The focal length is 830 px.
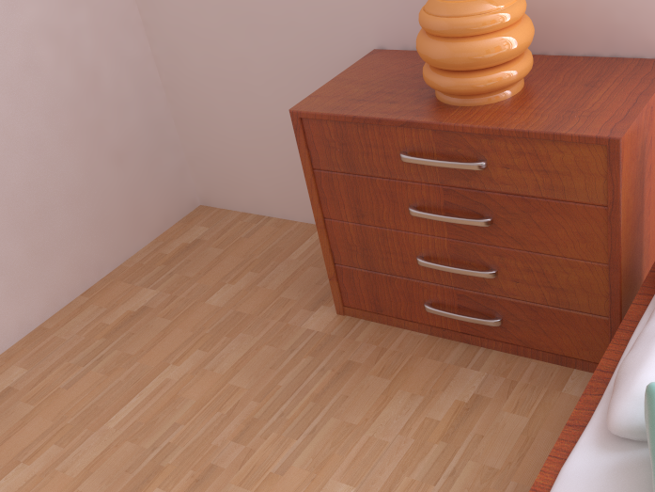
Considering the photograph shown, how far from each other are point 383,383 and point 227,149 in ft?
3.80

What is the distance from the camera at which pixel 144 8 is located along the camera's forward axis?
108 inches

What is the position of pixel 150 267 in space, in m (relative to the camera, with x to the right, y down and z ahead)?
(-0.59, 0.07, 2.80)

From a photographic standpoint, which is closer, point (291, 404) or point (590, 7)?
point (590, 7)

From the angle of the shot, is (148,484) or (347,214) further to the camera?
(347,214)

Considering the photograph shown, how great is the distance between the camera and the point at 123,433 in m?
2.10

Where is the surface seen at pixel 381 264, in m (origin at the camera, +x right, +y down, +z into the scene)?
(0.14, 0.05, 2.16)

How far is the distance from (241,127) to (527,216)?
1250 mm

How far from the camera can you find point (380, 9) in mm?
2248

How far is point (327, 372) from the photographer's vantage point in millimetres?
2147

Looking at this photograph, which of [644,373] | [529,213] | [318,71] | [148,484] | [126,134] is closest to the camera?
[644,373]

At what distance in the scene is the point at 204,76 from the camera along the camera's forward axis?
2760mm

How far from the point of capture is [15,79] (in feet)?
8.02

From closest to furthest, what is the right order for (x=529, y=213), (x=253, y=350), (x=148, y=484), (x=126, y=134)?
(x=529, y=213) → (x=148, y=484) → (x=253, y=350) → (x=126, y=134)

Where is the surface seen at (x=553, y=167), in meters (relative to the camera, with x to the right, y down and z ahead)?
(0.47, -0.16, 1.72)

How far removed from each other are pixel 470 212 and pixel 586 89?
0.37 metres

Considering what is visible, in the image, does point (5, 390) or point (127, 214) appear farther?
point (127, 214)

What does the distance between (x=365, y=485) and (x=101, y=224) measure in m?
1.41

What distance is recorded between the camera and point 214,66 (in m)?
2.71

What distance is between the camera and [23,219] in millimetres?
2527

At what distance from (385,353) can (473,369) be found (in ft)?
0.80

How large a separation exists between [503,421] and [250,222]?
1348mm

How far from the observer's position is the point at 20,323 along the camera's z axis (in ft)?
8.42
